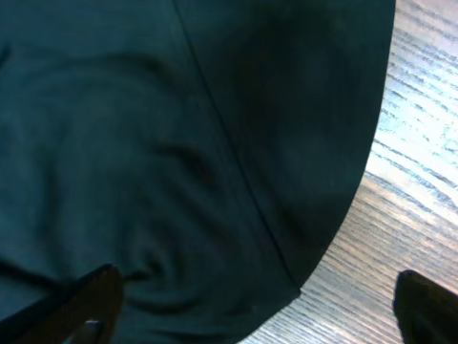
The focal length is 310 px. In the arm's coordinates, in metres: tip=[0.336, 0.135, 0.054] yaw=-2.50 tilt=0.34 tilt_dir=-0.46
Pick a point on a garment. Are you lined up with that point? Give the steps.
Garment: pixel (165, 118)
Spot straight below the gripper: (277, 223)
Gap right in the image ~ -0.057 m
Gap up in the image ~ 0.050 m
Image right, in the arm's axes = (cos(yaw), sin(yaw)) = (cos(-2.50), sin(-2.50)) = (-0.801, -0.598)
Image up, in the arm's axes = (-sin(yaw), cos(yaw)) = (0.598, -0.801)
Move = gap right * image right + gap up * image up = -0.057 * (-0.801, -0.598) + 0.050 * (0.598, -0.801) = (0.076, -0.006) m
New position = tip + move = (0.336, 0.135) + (0.076, -0.006) = (0.412, 0.129) m
Length of the move = sqrt(0.076**2 + (-0.006)**2) = 0.076 m
Lined up (within 0.02 m)? 0.076 >= 0.02, so no
